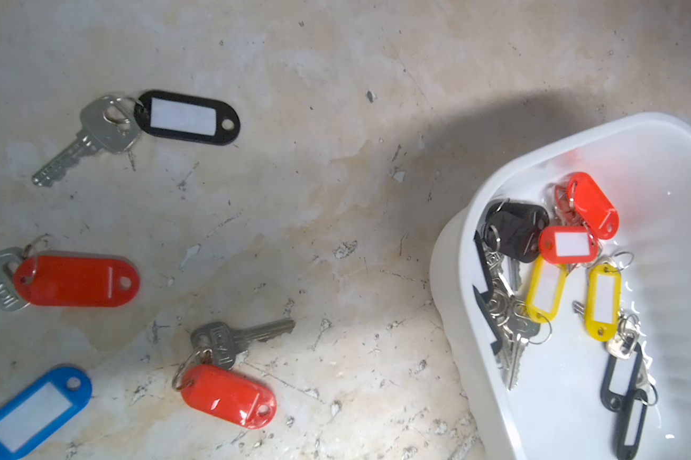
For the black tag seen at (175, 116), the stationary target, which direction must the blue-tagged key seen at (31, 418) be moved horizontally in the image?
right
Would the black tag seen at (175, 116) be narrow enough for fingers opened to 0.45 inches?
no
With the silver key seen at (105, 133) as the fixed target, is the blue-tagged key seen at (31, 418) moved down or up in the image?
up
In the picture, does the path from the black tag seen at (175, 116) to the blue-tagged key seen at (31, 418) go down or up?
down
